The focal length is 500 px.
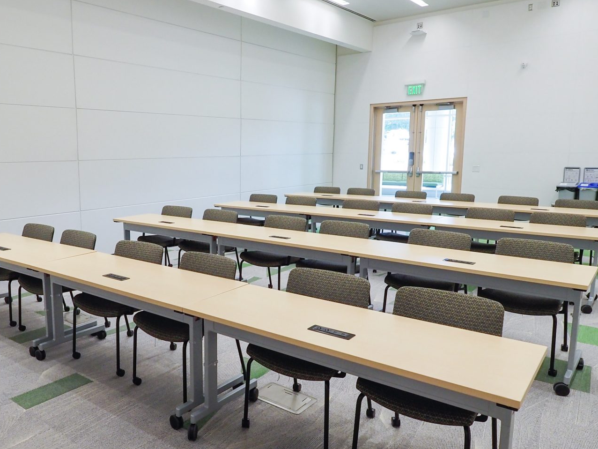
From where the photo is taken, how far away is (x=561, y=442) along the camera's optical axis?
2.99 m

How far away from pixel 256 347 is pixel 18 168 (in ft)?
13.5

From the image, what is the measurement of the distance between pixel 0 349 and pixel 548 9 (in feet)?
32.7

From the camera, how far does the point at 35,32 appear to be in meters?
5.22

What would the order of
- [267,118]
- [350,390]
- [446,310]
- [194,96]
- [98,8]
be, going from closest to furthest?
1. [446,310]
2. [350,390]
3. [98,8]
4. [194,96]
5. [267,118]

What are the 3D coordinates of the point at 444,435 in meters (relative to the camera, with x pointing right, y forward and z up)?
(0.75, 2.99, -1.17)

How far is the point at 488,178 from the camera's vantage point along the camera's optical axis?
1031 centimetres

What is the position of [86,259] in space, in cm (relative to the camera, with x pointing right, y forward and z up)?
(-166, 360, -28)

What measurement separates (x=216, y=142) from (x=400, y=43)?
4.81 meters

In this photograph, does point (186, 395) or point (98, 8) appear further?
point (98, 8)

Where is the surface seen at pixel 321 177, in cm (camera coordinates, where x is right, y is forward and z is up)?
(36, 1120, 103)

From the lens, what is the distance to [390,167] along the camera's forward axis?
440 inches

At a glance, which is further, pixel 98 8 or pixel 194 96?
pixel 194 96

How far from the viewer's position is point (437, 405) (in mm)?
2313

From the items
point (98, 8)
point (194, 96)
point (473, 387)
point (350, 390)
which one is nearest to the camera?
point (473, 387)

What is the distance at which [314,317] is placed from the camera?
2546 mm

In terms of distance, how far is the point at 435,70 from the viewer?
413 inches

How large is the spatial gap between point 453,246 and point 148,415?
2906mm

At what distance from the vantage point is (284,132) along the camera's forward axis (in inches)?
385

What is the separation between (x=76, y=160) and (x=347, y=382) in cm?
433

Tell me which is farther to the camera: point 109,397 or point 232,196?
point 232,196

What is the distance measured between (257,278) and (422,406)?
12.4 ft

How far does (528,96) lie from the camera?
9818 mm
